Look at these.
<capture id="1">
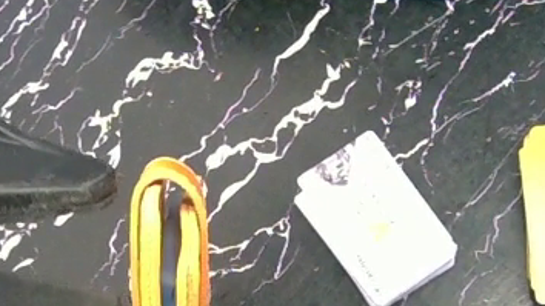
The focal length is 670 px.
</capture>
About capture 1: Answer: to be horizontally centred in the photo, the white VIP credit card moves left.
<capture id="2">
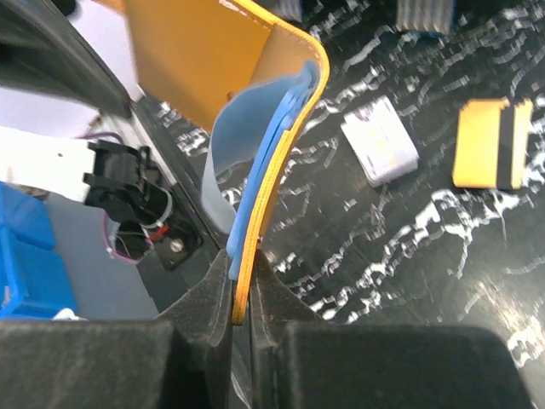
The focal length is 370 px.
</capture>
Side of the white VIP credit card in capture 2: right.
